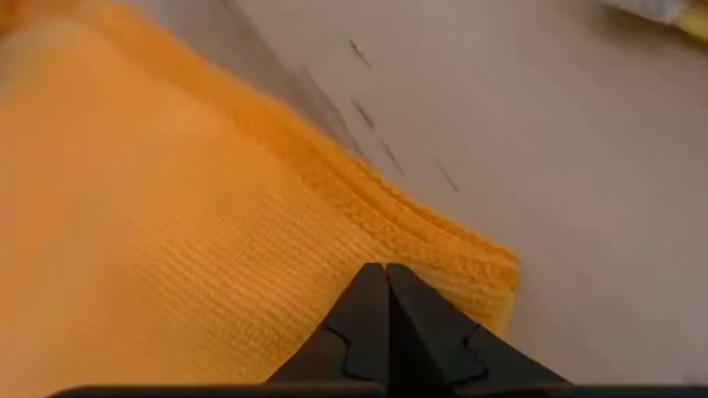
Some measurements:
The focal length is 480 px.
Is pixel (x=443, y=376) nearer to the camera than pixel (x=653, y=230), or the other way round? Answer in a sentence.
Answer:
Comparing pixel (x=653, y=230) and pixel (x=443, y=376), the smaller distance from the camera belongs to pixel (x=443, y=376).
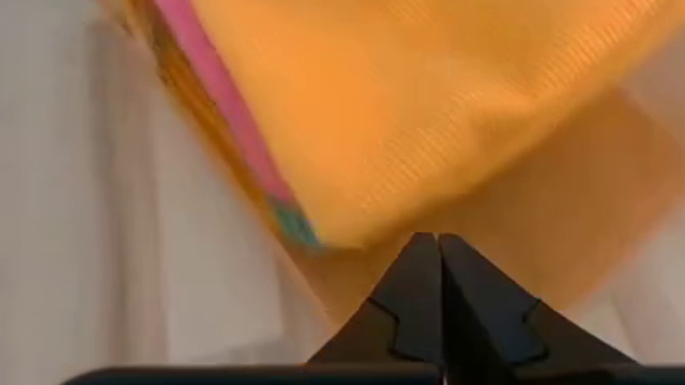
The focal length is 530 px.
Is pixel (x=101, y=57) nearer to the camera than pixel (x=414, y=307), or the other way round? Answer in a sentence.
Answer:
Comparing pixel (x=414, y=307) and pixel (x=101, y=57), the smaller distance from the camera belongs to pixel (x=414, y=307).
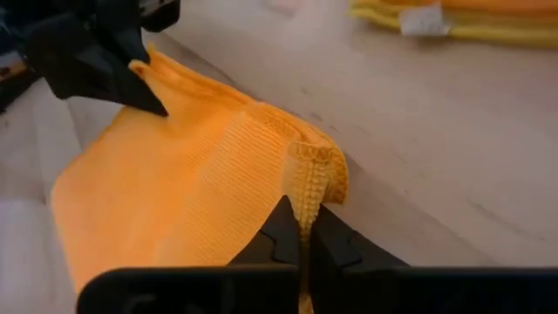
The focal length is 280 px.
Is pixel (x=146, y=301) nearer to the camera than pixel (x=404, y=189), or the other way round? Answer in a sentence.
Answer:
Comparing pixel (x=404, y=189) and pixel (x=146, y=301), the smaller distance from the camera belongs to pixel (x=146, y=301).
